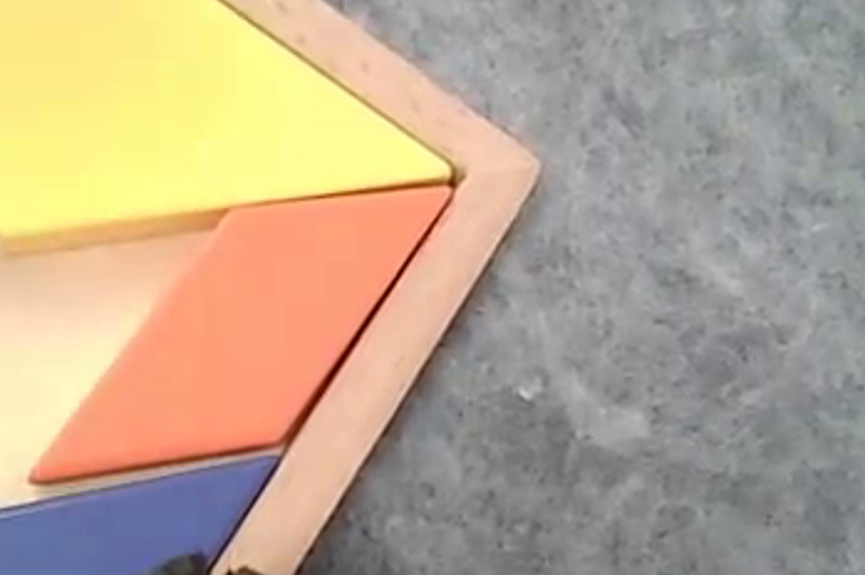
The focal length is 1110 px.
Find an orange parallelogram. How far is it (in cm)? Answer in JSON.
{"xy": [241, 330], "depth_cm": 16.0}
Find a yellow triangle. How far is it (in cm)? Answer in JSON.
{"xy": [132, 70], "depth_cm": 16.2}
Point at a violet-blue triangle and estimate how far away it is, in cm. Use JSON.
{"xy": [18, 568], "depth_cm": 14.9}
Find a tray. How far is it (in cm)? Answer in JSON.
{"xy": [499, 187], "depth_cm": 17.3}
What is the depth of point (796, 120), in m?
0.199
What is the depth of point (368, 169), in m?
0.168
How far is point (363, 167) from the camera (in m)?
0.168
